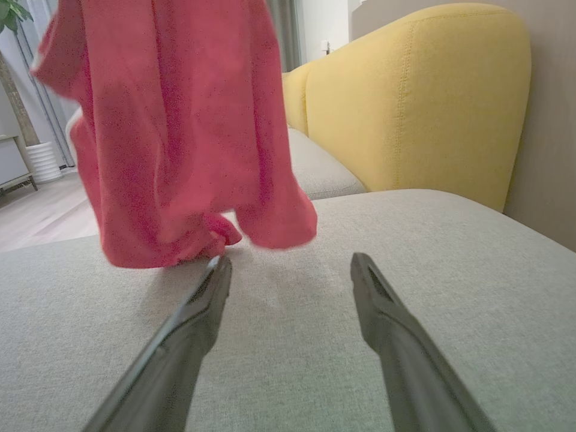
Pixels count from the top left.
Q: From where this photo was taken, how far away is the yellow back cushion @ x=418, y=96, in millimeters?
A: 598 mm
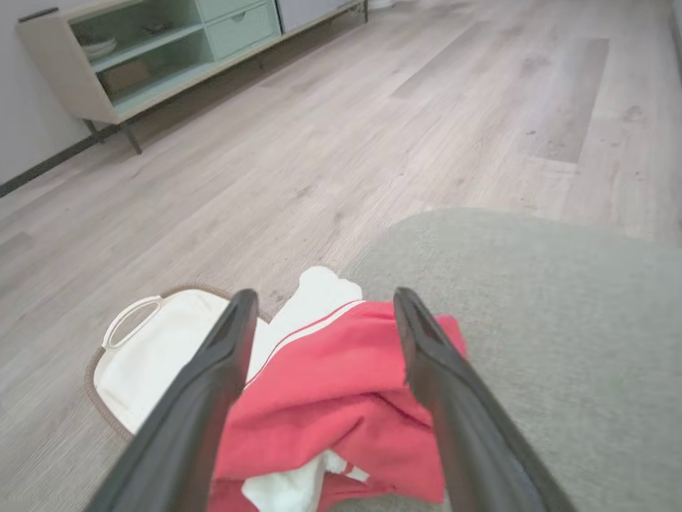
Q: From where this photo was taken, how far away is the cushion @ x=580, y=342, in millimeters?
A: 211 mm
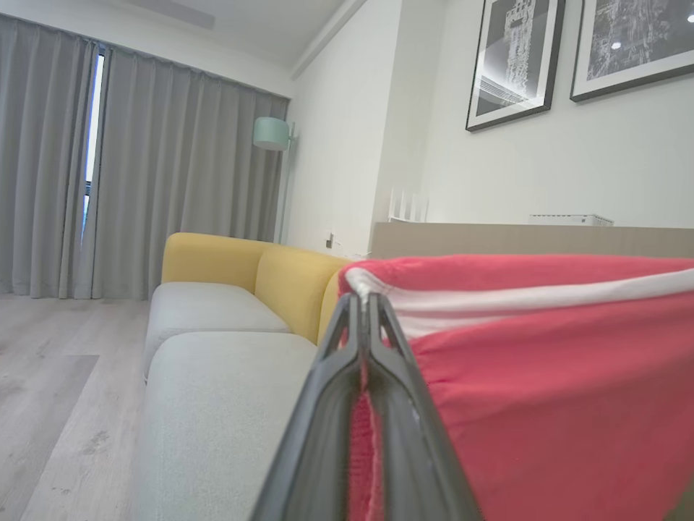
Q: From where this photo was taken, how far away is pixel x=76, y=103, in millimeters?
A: 2832 mm
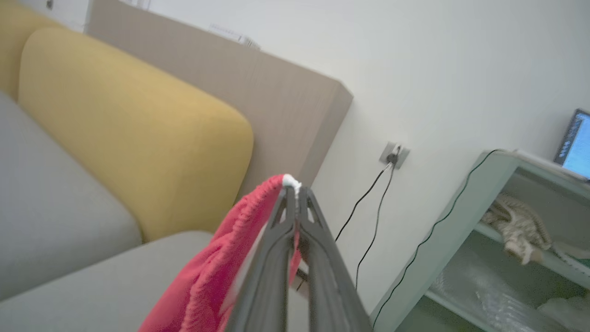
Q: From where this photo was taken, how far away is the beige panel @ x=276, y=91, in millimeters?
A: 760 mm
